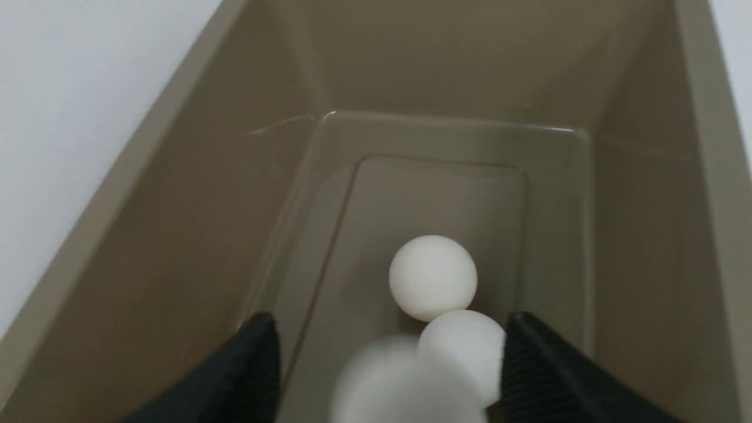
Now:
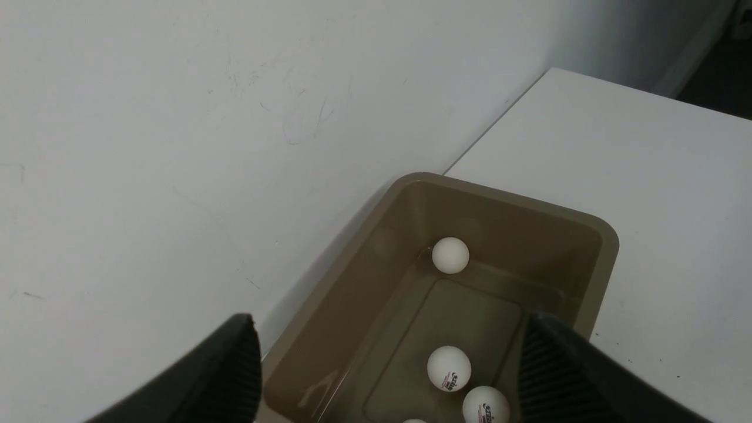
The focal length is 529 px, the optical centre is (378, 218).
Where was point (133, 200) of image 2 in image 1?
out of view
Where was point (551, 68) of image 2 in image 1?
out of view
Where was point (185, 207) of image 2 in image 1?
out of view
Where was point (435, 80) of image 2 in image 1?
out of view
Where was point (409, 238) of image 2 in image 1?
[297, 92]
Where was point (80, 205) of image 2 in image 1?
out of view
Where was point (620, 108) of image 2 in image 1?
out of view
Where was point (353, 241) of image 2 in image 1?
[172, 81]
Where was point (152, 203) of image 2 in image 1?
out of view
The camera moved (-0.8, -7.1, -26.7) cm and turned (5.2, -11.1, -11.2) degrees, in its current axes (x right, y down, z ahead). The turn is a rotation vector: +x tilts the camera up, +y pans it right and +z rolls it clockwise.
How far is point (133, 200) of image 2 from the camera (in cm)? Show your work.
In image 1: out of view, so can't triangulate
Depth by eye ≈ 36.1 cm
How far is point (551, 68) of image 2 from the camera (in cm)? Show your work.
In image 1: out of view, so can't triangulate
Depth by eye ≈ 84.0 cm
